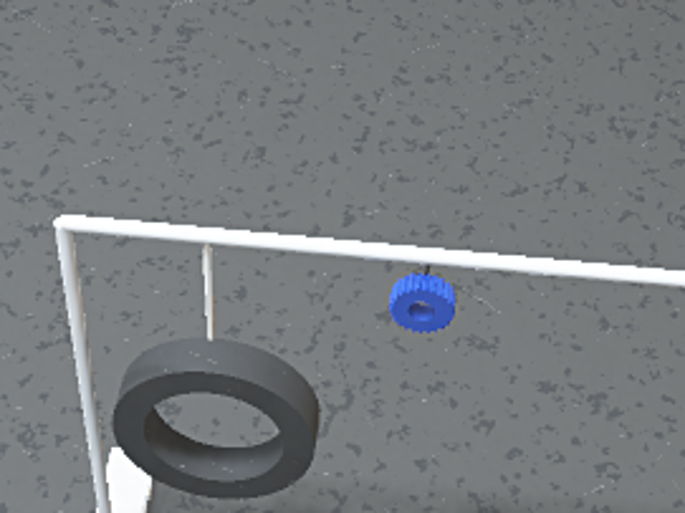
camera-to-surface at (660, 84) minus camera-to-gear seen at (415, 294)?
Around 56.0 cm.
What's the distance to the surface at (231, 456) from the camera position?
Around 91.8 cm.
distance from camera to the surface at (163, 463)?
Around 90.1 cm.
Please give distance of the gear seen at (415, 294) from the surface at (77, 319).
Around 18.1 cm.
